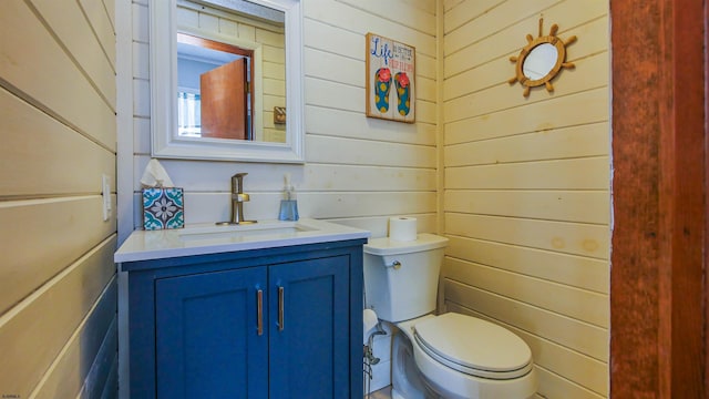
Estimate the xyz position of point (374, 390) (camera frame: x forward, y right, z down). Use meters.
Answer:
(1.67, 0.11, 1.01)

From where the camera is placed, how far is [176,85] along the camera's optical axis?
3.99 ft

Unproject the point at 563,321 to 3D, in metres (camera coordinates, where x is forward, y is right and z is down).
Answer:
(1.35, 0.89, 0.52)

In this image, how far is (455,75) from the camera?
183cm

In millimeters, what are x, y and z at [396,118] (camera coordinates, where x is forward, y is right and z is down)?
(1742, 229, -448)

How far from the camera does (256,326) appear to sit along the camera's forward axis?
2.95 ft

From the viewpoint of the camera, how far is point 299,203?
148cm

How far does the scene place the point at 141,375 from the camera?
76cm

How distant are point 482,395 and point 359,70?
4.90ft

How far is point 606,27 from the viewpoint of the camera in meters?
1.20

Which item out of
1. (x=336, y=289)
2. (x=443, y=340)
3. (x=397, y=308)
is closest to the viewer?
(x=336, y=289)

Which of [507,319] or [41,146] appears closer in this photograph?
[41,146]

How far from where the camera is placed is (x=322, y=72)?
5.01 feet

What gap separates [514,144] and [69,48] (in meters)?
1.62

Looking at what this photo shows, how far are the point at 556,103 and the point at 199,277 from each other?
151cm

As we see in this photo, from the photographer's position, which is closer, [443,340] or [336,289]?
[336,289]

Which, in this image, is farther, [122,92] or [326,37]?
[326,37]

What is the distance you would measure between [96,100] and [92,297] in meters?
0.53

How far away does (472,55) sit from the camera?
173cm

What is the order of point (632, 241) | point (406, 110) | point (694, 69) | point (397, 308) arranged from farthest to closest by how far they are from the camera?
point (406, 110) → point (397, 308) → point (632, 241) → point (694, 69)

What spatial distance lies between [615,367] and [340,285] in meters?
0.75

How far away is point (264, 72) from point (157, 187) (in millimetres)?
660

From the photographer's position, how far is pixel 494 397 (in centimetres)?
105
